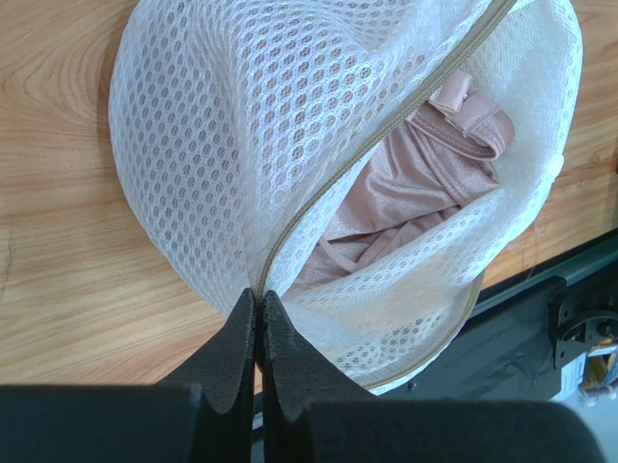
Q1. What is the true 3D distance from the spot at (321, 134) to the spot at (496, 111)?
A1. 116 mm

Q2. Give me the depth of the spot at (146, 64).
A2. 158 mm

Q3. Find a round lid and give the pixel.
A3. I can't see the round lid here.

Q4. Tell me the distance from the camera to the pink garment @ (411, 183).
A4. 216 mm

